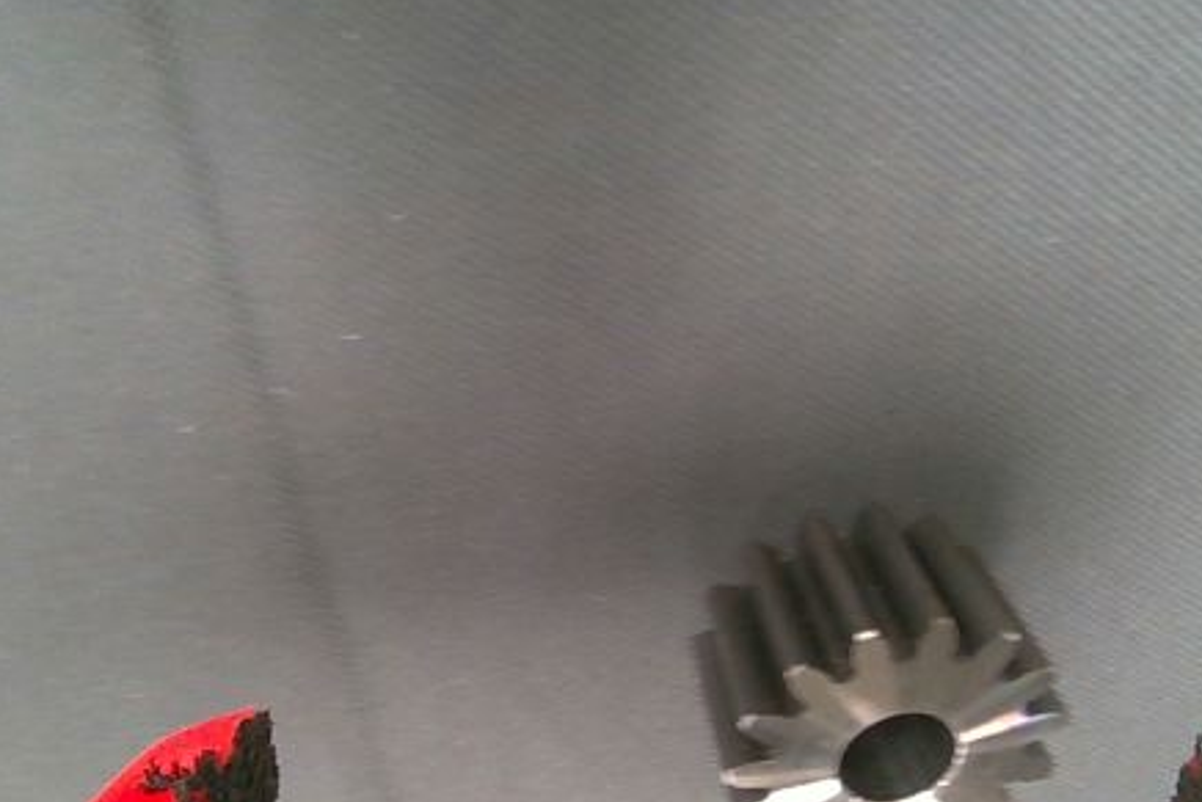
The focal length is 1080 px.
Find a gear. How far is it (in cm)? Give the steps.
Pixel: (883, 723)
Edges: (729, 698), (1050, 675)
Size in the image = sqrt((1050 - 729)**2 + (698 - 675)**2) = 322 px
Physical size ~ 3.7 cm
Distance from the camera = focal length * physical size / size in the image = 1080 * 3.7 / 322 = 12.4 cm
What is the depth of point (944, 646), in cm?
12.0
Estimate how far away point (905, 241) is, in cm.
12.2
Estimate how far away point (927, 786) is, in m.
0.13
